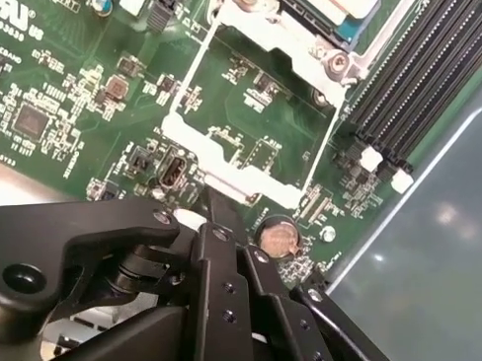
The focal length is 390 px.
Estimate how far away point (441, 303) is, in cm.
15.0
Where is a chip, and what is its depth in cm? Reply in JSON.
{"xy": [31, 122], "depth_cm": 15.8}
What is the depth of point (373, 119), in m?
0.174
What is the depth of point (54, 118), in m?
0.159
